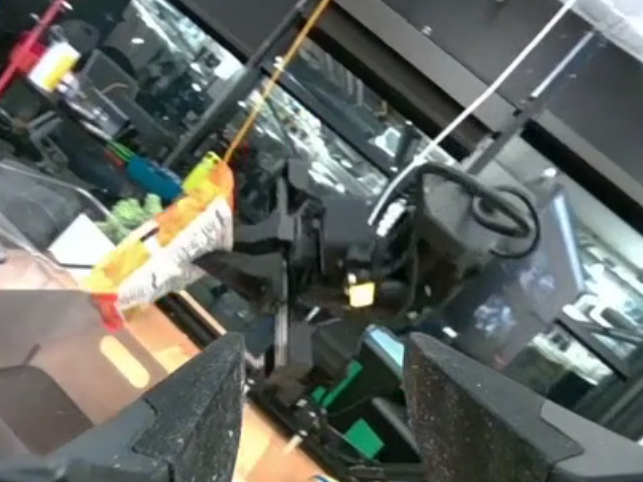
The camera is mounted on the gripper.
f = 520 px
[request] For this image, determine the depth of the point at <543, 280>.
[reply] 129 centimeters
[request] Estimate the true distance between the point at <401, 13> and the point at <401, 402>.
[reply] 292 centimeters
[request] Give me the depth of the point at <618, 146>.
[reply] 333 centimeters
[request] Determine the additional camera distance of the point at <401, 13> over the point at <401, 402>.
[reply] 224 centimeters
[request] Between the point at <96, 412> and the point at <160, 53>, which is at greater depth?
[reply] the point at <160, 53>
[request] What's the length of the vector from the point at <96, 412> to the point at <543, 280>?
[reply] 112 centimeters
[request] Need depth of the point at <133, 56> from the camera.
[reply] 357 centimeters
